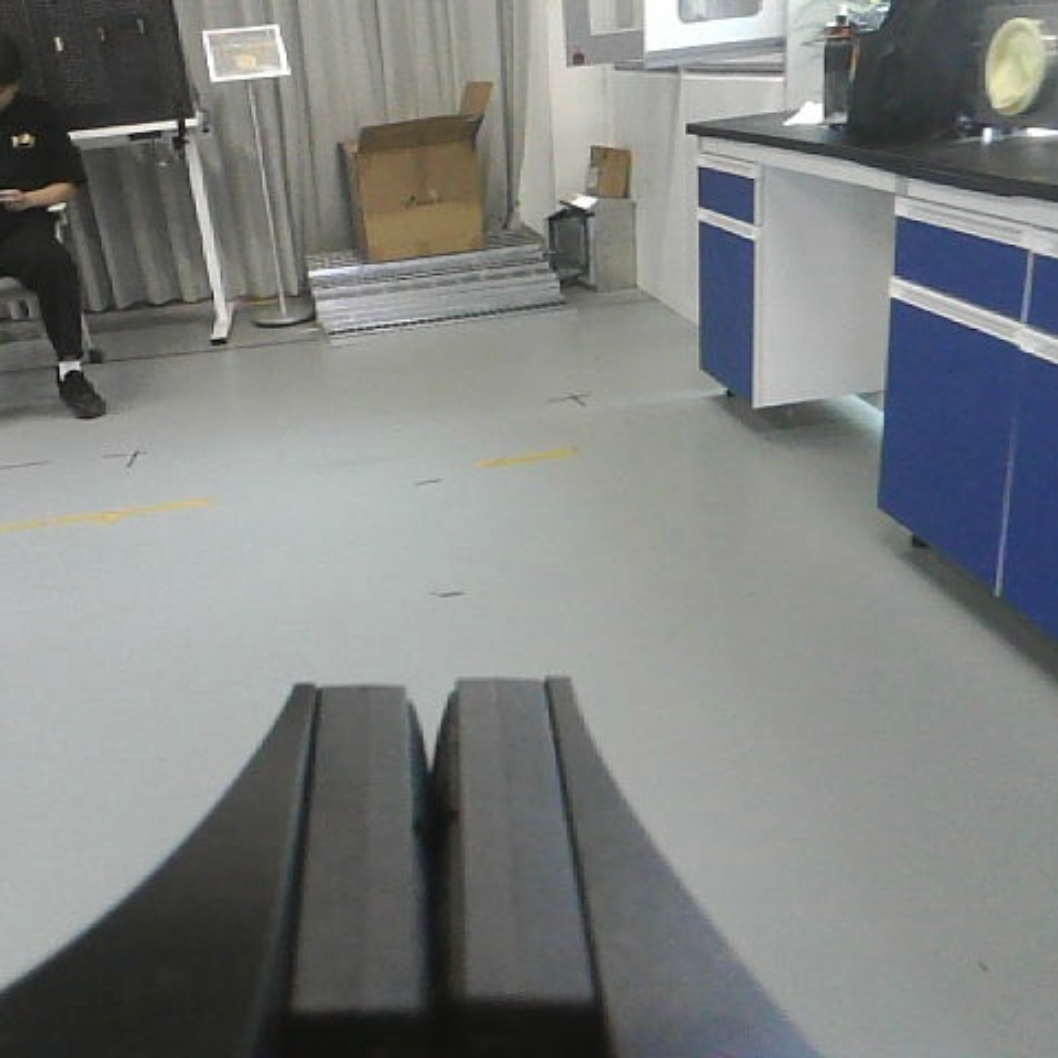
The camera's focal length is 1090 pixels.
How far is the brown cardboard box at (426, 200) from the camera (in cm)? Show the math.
True span ≈ 52.0 cm
Endpoints: (417, 120), (433, 251)
Apparent span = √((433 − 417)² + (251 − 120)²) = 132 px
Depth = focal length × true span ÷ apparent span = 1090 × 52.0 ÷ 132 = 429.4 cm
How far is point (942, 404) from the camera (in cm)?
188.6
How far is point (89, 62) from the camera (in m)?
3.95
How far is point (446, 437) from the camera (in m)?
3.02
